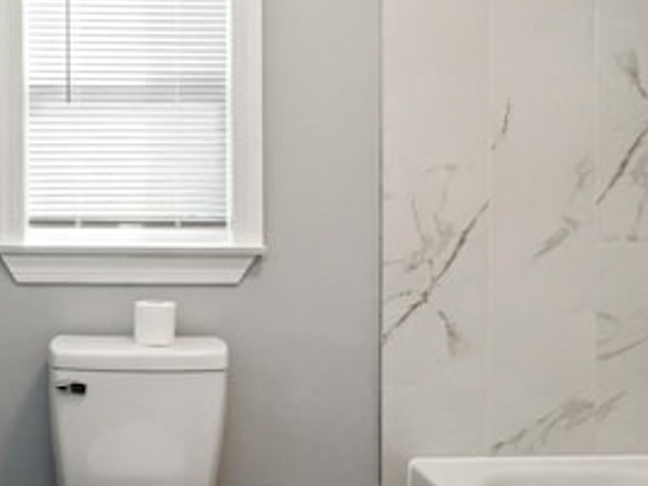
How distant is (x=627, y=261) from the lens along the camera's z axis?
2104mm

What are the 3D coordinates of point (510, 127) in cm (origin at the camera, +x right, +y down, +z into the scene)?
(48, -32, 197)

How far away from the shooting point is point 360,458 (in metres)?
1.91

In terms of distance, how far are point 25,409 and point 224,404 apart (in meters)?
0.54

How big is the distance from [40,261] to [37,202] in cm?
16

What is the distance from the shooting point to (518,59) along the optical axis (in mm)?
1963

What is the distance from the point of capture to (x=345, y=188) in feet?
6.04

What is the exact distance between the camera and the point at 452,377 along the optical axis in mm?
1967

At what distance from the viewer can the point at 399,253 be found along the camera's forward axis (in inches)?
74.3

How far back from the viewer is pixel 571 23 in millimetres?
2006

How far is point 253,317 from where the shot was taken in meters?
1.78

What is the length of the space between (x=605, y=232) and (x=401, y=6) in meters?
0.84

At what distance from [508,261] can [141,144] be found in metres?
1.06

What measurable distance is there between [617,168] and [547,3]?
0.50m

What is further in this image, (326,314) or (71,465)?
(326,314)

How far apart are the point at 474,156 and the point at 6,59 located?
50.9 inches

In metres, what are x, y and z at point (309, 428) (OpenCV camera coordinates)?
(-0.06, 0.50, 1.85)

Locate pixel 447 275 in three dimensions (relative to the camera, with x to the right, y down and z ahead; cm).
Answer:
(31, 8, 194)

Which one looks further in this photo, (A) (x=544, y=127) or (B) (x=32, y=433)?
(A) (x=544, y=127)

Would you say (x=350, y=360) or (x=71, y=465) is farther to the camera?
(x=350, y=360)

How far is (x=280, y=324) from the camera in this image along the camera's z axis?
1.81 m
